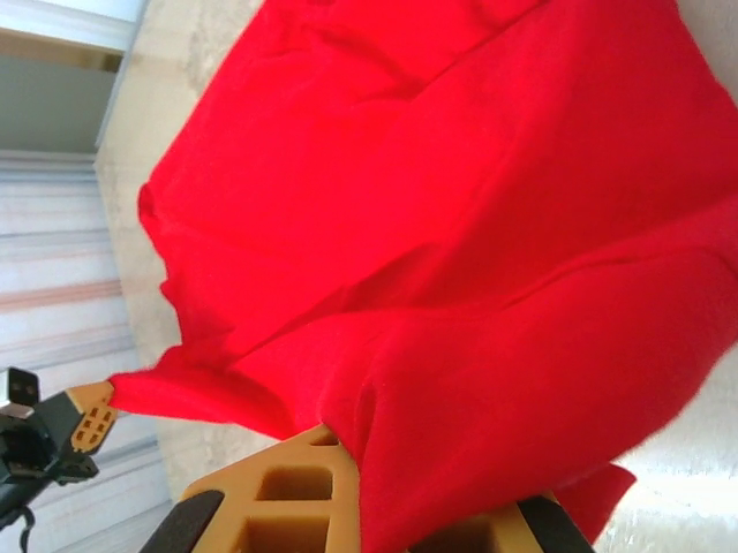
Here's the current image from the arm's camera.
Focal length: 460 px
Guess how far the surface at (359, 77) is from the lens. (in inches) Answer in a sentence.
In this image, the depth of the surface at (359, 77) is roughly 10.9 inches.
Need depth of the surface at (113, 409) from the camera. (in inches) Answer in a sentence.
Judging by eye, the surface at (113, 409) is 18.4 inches from the camera.
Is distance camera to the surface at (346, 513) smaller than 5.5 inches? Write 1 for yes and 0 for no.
1
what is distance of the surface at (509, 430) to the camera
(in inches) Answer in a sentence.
The distance from the camera to the surface at (509, 430) is 2.7 inches.
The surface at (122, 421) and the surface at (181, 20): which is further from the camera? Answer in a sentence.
Between the surface at (122, 421) and the surface at (181, 20), the one lying at greater depth is the surface at (122, 421).
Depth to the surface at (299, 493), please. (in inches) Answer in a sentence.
The picture puts the surface at (299, 493) at a depth of 2.9 inches.
